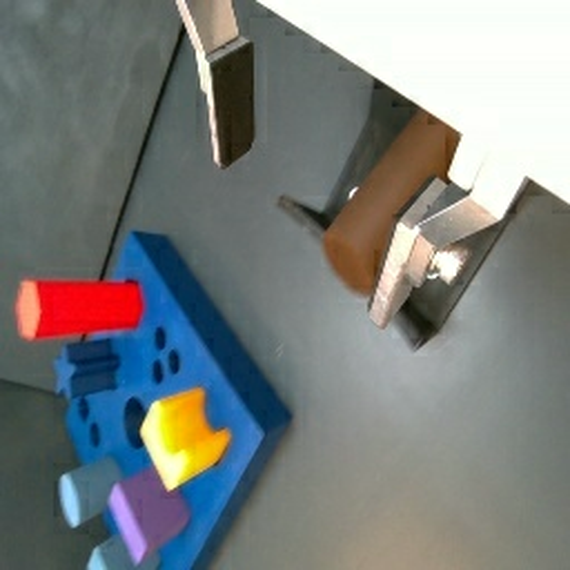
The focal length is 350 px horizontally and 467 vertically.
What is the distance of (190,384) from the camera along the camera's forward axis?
33.2 centimetres

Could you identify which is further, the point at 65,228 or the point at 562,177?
the point at 65,228

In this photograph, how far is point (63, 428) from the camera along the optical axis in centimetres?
51.8

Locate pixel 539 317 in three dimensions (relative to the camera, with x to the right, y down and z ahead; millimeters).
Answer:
(173, 15, 229)

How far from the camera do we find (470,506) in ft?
0.82

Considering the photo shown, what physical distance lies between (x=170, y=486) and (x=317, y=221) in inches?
7.58

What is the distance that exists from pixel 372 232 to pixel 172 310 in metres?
0.22

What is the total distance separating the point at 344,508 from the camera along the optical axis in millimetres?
302

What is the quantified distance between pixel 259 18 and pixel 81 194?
0.916 feet

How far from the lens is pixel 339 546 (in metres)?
0.30

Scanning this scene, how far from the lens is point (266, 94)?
34.7cm

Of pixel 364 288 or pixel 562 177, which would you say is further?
pixel 364 288

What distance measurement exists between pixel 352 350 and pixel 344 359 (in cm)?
1.0

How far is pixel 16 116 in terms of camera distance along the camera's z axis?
40.5 cm

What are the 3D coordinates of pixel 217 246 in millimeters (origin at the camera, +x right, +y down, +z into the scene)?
(-67, -34, 382)

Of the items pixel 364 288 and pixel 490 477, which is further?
pixel 490 477

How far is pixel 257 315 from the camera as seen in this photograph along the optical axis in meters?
0.35

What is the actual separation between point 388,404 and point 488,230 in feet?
0.40

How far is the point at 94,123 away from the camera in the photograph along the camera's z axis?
0.42m

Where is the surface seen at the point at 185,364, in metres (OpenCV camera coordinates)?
(-0.089, 0.055, 0.336)

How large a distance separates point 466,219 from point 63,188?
0.48 metres

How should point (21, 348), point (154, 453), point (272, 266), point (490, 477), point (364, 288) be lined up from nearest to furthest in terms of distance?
point (364, 288), point (490, 477), point (154, 453), point (272, 266), point (21, 348)

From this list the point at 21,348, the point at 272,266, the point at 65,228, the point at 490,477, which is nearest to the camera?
the point at 490,477
